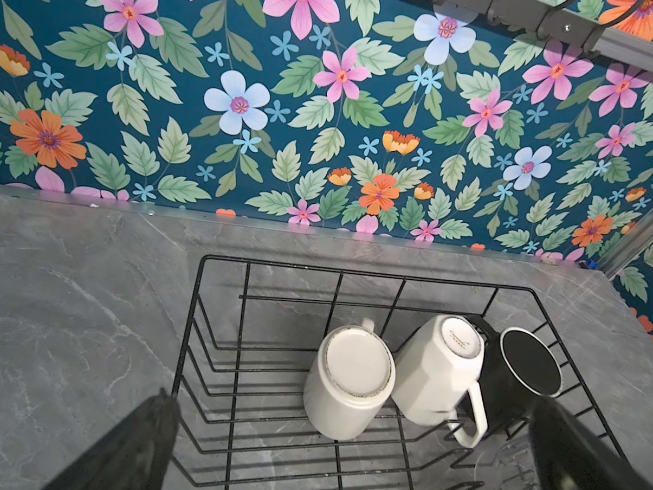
Q1. Assess: does a 35 cm forward motion of the gripper take the fingertips past the black mug at (519,376)?
A1. yes

Q2. quick one: does the black mug at (519,376) move right or left to get to the white mug at (349,383)?
A2. left

Q3. Will moving the gripper forward by 8.7 cm undershoot the white mug at (349,383) at the fingertips?
A3. yes

